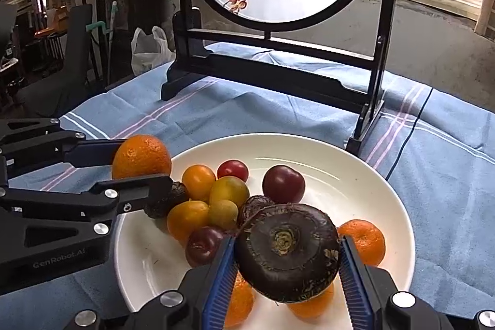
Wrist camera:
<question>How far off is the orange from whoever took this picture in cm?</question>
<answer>The orange sits about 16.7 centimeters away.</answer>
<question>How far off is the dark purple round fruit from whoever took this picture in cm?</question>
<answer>The dark purple round fruit sits about 10.8 centimeters away.</answer>
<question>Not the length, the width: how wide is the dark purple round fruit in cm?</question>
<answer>Around 4.0 centimeters across.</answer>
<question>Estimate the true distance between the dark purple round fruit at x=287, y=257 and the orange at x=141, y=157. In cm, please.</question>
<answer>Best guess: 11.5 centimeters.</answer>
